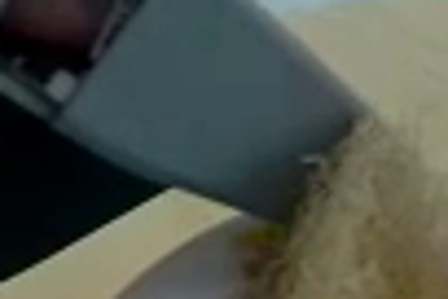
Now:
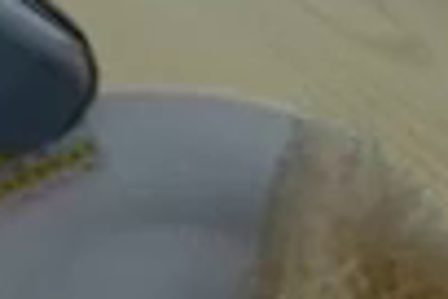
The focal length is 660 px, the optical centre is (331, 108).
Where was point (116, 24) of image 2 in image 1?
hidden
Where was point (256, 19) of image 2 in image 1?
out of view
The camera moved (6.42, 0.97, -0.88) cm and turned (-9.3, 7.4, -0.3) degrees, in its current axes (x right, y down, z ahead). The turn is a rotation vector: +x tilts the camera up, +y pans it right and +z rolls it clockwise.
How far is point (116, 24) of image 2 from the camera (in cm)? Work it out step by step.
Match in image 1: hidden, so can't triangulate
Depth ~ 28.5 cm
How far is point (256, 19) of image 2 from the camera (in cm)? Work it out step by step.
Match in image 1: out of view, so can't triangulate
Depth ~ 29.4 cm
